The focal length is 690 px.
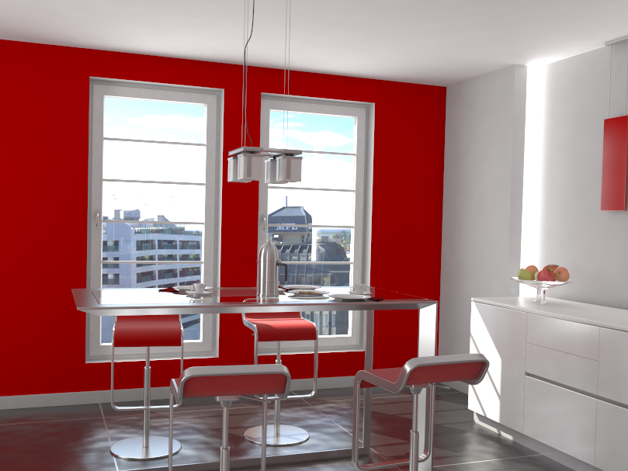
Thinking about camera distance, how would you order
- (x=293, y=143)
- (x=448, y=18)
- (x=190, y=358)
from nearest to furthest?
1. (x=448, y=18)
2. (x=190, y=358)
3. (x=293, y=143)

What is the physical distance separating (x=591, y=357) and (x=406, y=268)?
2.35 meters

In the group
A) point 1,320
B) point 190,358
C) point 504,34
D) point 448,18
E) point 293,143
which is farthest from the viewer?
point 293,143

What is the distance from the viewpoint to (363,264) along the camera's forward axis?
5.97 metres

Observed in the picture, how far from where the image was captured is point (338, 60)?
5.21 m

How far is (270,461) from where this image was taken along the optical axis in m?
3.86

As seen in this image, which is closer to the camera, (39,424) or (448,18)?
(448,18)

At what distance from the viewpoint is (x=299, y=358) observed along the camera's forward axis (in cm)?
564

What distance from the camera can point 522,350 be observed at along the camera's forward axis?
431cm

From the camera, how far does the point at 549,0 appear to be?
3.74m

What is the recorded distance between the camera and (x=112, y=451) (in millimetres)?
3984

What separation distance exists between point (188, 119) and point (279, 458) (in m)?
2.76

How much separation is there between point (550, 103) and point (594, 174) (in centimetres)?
71

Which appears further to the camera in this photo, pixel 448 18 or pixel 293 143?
pixel 293 143

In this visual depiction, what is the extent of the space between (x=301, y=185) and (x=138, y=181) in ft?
4.36

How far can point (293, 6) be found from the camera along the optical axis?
12.9ft

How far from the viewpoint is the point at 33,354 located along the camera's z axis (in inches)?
193

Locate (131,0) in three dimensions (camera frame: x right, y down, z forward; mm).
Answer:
(-1028, -1324, 3884)

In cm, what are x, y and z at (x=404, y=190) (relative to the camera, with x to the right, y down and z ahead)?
(78, -39, 595)

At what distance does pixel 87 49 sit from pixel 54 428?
2.67m

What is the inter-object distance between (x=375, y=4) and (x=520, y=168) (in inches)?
78.4

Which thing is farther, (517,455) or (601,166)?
(601,166)

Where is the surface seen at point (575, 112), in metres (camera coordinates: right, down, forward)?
(1.84, -0.86, 4.88)
